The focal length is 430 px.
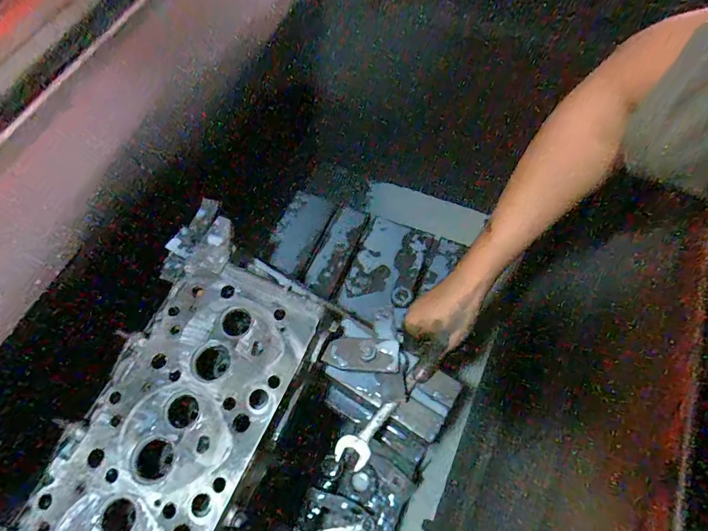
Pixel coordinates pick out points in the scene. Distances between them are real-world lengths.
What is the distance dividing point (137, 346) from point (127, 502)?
0.150 meters

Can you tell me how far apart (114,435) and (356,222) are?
724mm

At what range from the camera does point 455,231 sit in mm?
1029

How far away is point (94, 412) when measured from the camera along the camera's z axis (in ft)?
1.430

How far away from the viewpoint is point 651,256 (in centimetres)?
35.3

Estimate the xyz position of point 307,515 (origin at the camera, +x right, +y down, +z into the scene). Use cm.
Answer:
(-8.6, 45.8, 78.7)

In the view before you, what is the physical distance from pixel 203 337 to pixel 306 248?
581 millimetres

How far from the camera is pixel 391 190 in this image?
1.005m

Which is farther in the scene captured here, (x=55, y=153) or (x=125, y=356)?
(x=55, y=153)

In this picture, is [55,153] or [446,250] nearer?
[55,153]

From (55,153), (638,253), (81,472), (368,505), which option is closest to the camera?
(638,253)

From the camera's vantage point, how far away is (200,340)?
456 mm

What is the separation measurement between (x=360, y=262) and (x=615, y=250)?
67.5 centimetres

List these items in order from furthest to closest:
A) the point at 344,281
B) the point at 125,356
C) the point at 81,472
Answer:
the point at 344,281 > the point at 125,356 > the point at 81,472

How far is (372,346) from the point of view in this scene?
0.496m

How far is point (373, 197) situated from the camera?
1027 mm

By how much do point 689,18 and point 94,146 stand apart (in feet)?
2.263

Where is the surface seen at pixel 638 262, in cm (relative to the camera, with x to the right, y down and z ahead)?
(24.3, -0.3, 36.5)

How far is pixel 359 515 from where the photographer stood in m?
0.787

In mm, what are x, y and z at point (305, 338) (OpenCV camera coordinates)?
(-51, 77, 451)

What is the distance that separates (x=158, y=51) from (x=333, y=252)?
53.6 cm

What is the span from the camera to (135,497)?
396mm

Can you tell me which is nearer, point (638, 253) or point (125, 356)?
point (638, 253)
